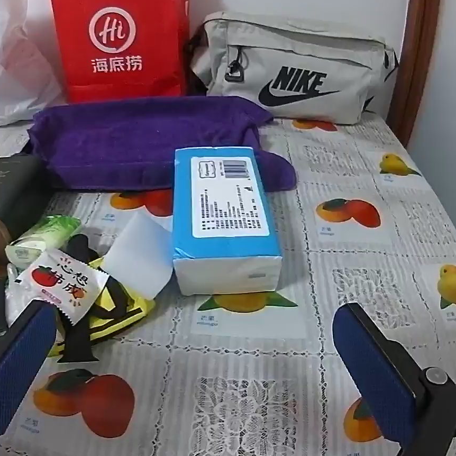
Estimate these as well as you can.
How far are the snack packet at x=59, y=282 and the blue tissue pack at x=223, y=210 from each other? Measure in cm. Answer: 15.3 cm
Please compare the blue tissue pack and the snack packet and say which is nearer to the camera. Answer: the snack packet
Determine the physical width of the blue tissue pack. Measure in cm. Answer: 8.7 cm
